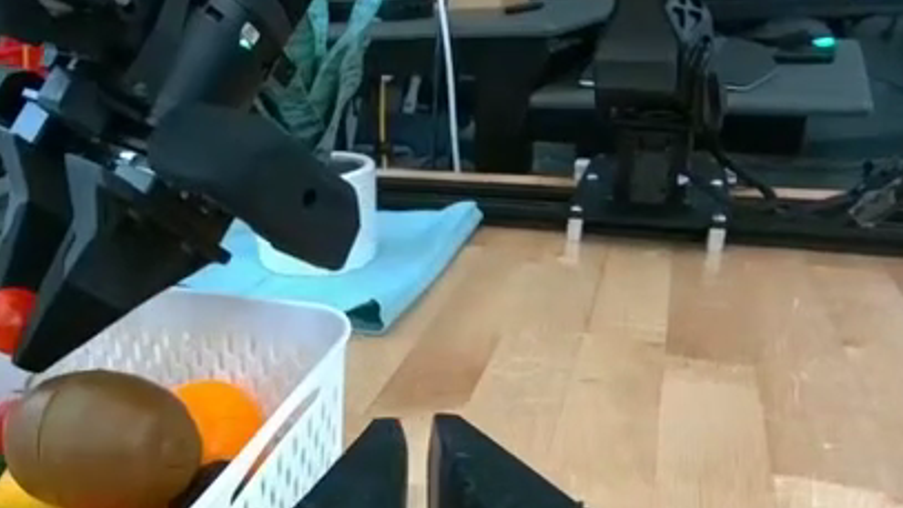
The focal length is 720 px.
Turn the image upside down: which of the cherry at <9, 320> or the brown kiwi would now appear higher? the brown kiwi
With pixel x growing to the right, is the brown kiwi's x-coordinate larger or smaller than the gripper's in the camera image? smaller
